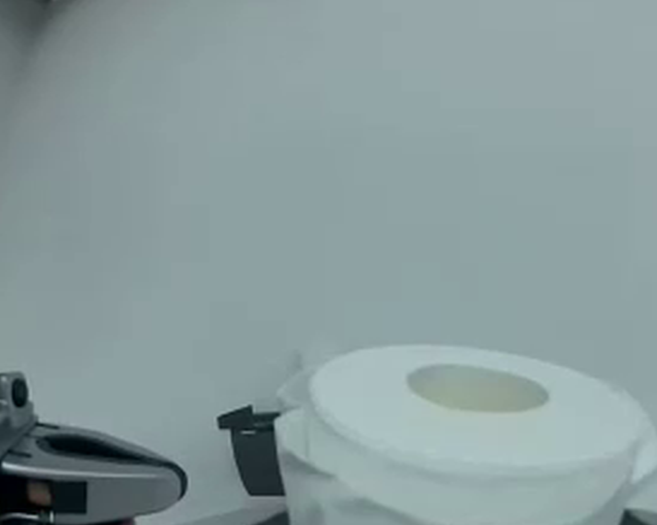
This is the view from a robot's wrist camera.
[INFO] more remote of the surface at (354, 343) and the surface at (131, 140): The surface at (131, 140)
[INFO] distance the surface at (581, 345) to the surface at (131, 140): 103.1 centimeters
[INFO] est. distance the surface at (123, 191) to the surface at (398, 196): 61.6 centimeters
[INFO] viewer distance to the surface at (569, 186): 52.5 centimeters
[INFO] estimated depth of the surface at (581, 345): 46.8 centimeters
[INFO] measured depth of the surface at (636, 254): 46.2 centimeters
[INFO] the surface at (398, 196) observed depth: 61.9 centimeters
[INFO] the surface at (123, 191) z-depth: 83.1 centimeters
